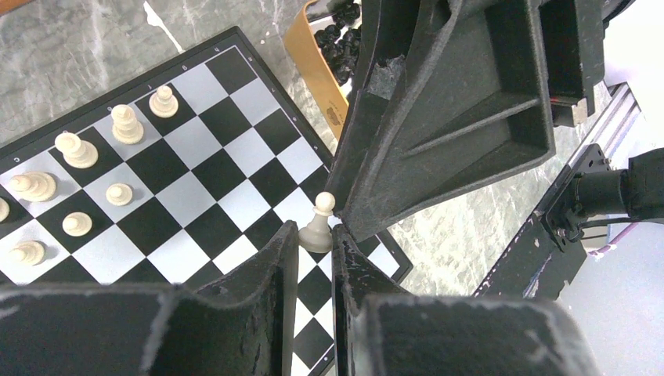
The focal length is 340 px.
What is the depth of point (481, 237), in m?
0.418
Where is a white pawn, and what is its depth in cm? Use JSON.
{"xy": [314, 234], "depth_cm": 13.6}
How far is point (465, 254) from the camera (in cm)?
40.3
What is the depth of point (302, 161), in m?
0.304
